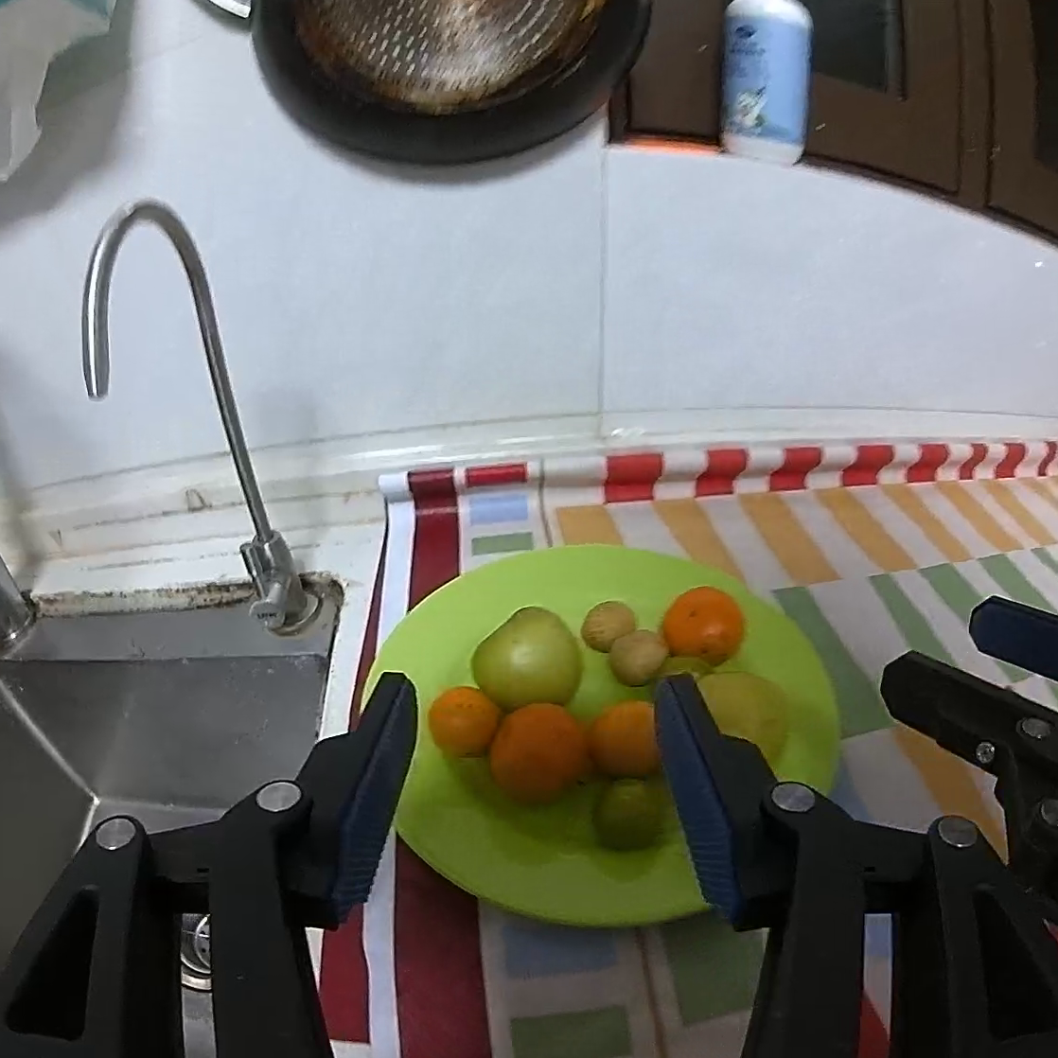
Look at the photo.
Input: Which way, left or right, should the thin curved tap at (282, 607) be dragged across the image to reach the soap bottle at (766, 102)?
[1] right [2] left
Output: [1] right
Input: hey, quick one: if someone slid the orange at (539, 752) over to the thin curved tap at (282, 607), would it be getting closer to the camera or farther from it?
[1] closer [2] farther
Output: [2] farther
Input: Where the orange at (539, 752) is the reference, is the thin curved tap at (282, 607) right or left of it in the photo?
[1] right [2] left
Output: [2] left
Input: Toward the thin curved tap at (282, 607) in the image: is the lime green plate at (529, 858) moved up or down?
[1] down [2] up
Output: [2] up
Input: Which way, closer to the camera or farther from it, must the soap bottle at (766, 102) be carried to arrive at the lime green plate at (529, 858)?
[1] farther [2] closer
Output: [2] closer
